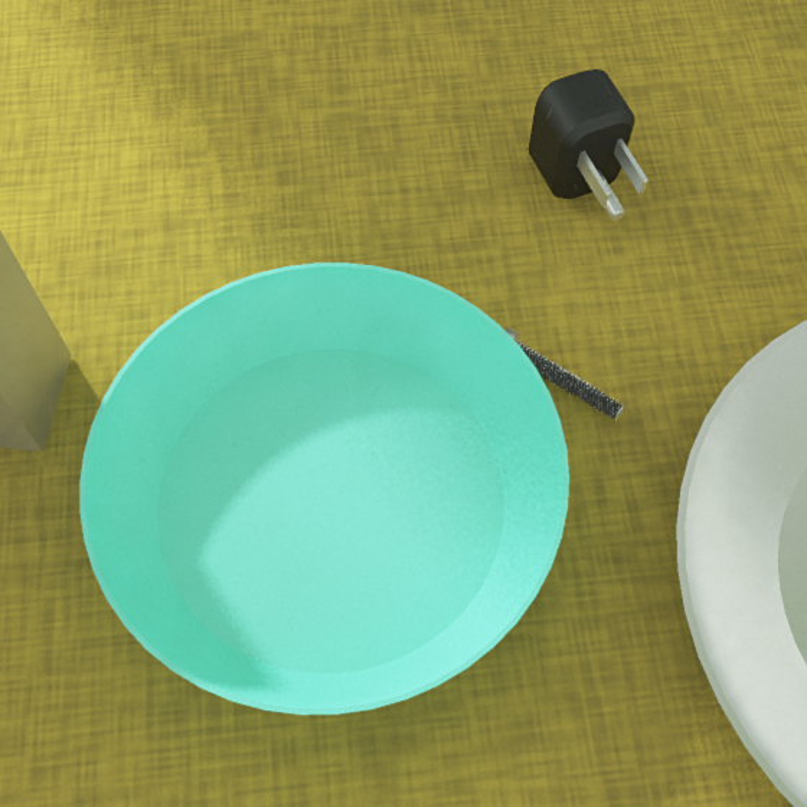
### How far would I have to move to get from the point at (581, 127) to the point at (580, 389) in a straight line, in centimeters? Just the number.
7.9

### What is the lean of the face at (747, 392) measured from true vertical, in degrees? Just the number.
57

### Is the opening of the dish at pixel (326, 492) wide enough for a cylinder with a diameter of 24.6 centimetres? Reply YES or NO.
NO

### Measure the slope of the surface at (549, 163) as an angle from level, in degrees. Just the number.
89

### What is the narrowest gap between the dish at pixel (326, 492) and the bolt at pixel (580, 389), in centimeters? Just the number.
1.4

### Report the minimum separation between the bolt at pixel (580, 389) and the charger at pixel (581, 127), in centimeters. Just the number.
4.6

